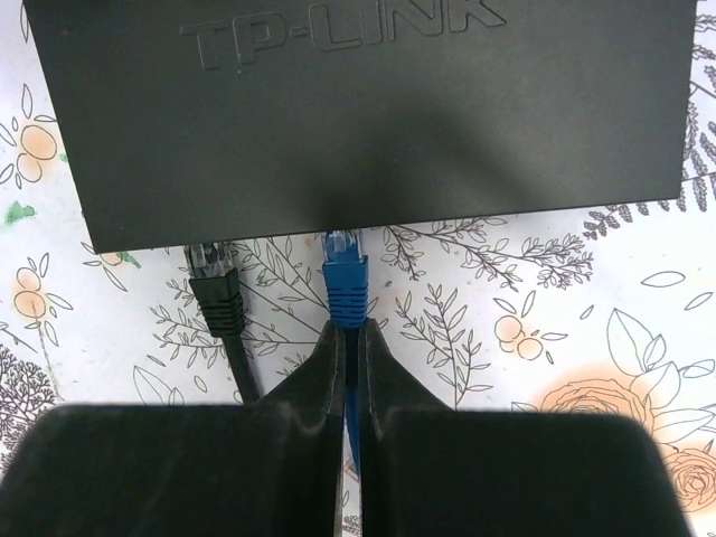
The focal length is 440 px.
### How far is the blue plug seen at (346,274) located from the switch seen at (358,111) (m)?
Just about 0.045 meters.

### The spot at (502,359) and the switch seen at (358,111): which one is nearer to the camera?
Pretty sure it's the switch seen at (358,111).

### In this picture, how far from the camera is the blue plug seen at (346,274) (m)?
The depth is 0.128 meters.

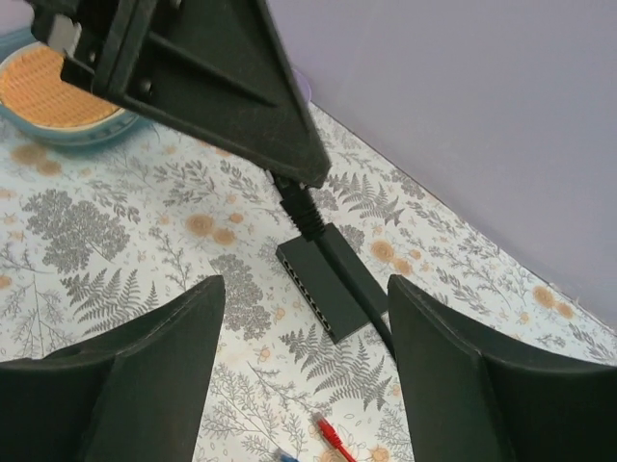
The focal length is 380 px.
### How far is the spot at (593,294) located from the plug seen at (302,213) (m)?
Just about 0.686 meters.

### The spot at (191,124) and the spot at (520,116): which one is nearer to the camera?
Pretty sure it's the spot at (191,124).

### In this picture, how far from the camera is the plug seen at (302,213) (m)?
The depth is 0.161 meters.

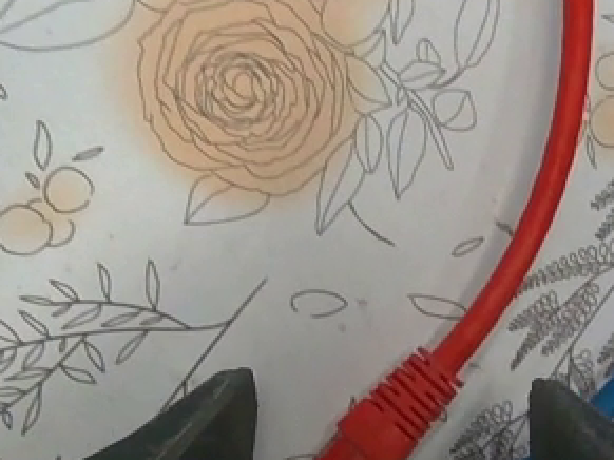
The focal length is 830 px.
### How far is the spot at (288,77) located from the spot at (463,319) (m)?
Just about 0.057 meters.

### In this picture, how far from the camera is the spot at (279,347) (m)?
The depth is 0.158 meters.

